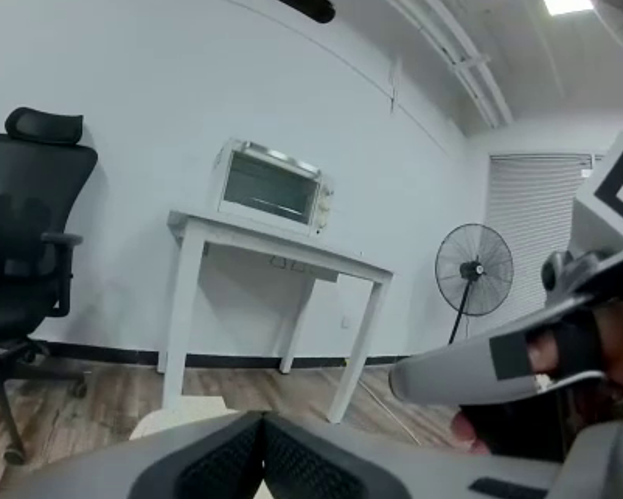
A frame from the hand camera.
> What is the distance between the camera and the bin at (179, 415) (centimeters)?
26.0 cm
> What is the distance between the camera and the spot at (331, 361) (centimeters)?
160.0 cm
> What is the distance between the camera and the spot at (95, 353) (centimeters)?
72.6 cm
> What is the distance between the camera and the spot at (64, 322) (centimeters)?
65.3 cm
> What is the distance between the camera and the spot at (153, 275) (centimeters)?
91.2 cm
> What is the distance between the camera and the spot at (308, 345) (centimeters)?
146.7 cm
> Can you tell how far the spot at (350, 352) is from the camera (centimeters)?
171.5 cm
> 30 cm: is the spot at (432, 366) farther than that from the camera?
no
